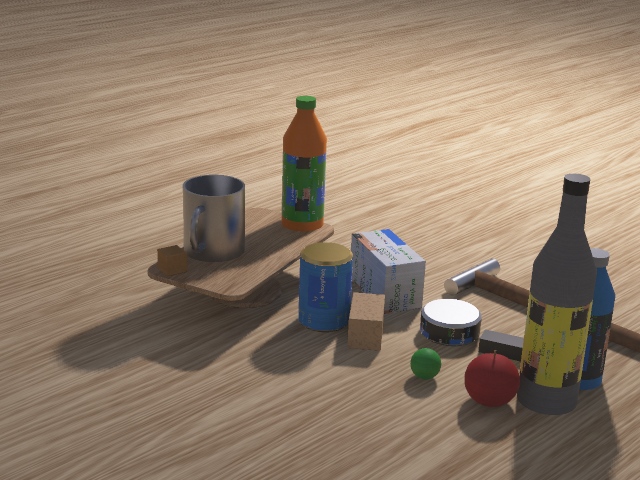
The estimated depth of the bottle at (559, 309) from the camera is 1.3 metres.
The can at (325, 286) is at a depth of 1.5 metres.
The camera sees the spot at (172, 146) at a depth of 2.2 metres.
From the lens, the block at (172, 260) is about 1.5 metres away.
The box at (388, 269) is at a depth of 1.5 metres.
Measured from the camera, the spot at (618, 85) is 2.8 metres away.
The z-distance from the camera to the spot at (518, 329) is 1.5 metres.
